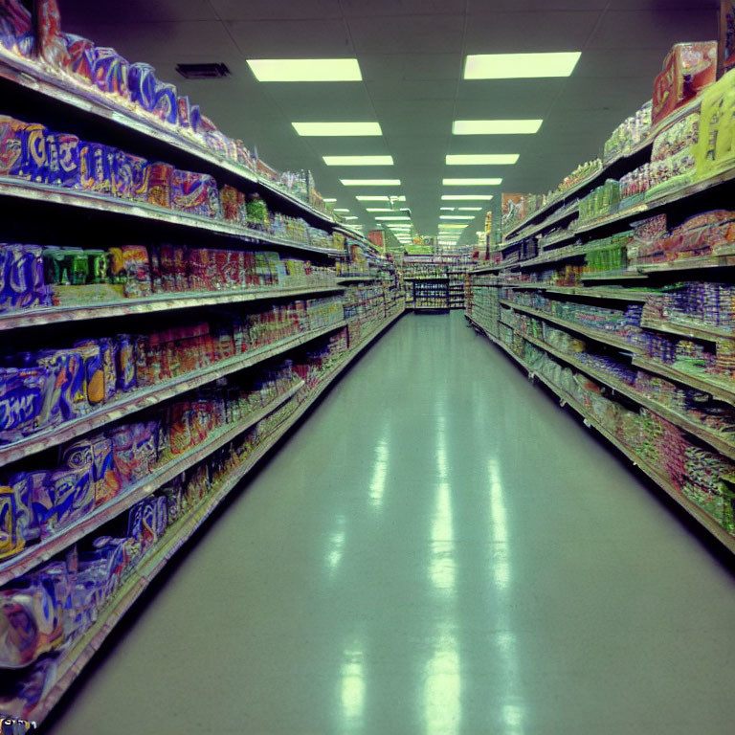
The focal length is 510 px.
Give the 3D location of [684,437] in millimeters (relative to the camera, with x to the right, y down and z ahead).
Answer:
(1544, 342, 2496)

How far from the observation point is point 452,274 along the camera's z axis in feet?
66.0

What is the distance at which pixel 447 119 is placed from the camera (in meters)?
6.85

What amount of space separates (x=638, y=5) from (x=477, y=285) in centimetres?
978

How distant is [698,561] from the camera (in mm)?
2182

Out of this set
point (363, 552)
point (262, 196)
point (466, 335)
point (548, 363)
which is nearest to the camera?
point (363, 552)

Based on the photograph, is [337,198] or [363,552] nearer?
[363,552]

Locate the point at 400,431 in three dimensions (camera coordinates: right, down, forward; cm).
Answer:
(27, 53, 425)

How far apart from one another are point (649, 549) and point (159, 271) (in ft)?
8.30

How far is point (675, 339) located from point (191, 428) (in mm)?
2497

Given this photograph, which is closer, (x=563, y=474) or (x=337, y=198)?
(x=563, y=474)

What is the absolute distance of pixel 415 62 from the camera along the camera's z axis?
5.15 meters

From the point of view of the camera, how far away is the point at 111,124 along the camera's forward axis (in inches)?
76.6

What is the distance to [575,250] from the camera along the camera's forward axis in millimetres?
4250

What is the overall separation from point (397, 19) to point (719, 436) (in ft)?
13.4

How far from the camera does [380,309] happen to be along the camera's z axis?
12.1 metres

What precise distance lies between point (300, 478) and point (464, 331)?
9759 millimetres

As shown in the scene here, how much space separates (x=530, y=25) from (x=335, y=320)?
3516 millimetres

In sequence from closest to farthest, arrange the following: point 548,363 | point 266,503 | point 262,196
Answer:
point 266,503 < point 262,196 < point 548,363

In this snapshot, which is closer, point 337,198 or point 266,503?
point 266,503

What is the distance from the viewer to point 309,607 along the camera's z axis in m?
1.94

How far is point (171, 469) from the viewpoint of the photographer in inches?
85.4

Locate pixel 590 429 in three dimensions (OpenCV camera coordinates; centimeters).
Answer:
(180, 50, 414)
